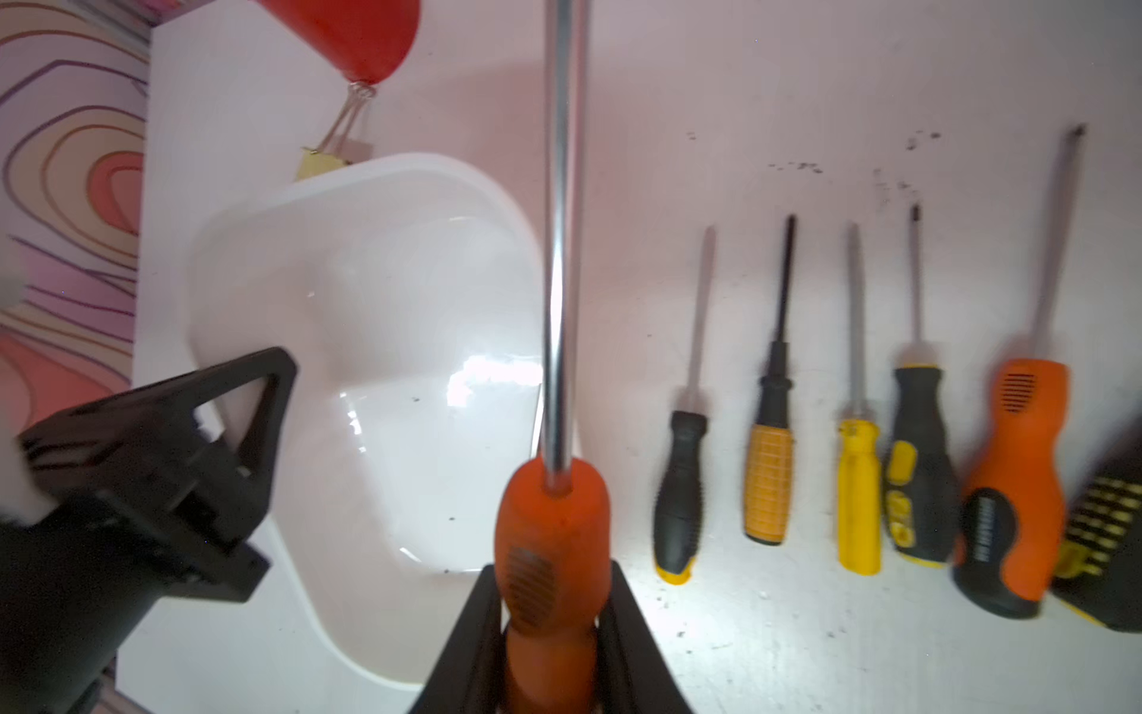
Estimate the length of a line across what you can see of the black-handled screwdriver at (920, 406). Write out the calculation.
Actual size ≈ 15.8 cm
Edges: (920, 213), (920, 564)
Apparent size = 564 - 213 = 351 px
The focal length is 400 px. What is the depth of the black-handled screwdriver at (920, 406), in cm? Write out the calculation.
Depth = focal length * actual size / apparent size = 400 * 15.8 / 351 = 18.0 cm
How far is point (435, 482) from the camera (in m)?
0.27
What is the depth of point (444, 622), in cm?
25.0
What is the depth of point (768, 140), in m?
0.23
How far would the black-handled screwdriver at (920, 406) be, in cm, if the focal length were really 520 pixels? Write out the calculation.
Depth = focal length * actual size / apparent size = 520 * 15.8 / 351 = 23.4 cm
